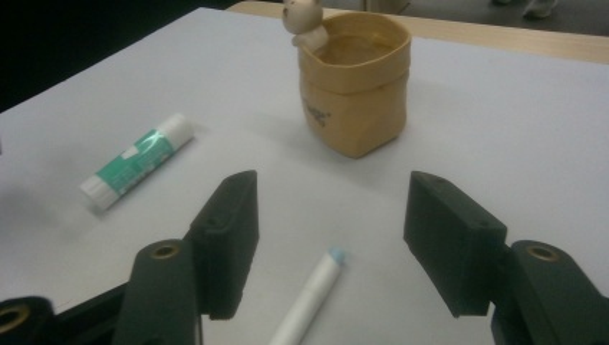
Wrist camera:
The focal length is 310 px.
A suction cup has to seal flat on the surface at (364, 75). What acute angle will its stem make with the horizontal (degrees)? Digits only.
2
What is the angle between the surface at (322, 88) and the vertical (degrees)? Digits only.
3
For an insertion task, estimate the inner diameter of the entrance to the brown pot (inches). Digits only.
2.6
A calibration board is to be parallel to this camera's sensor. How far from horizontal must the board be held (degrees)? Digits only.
43
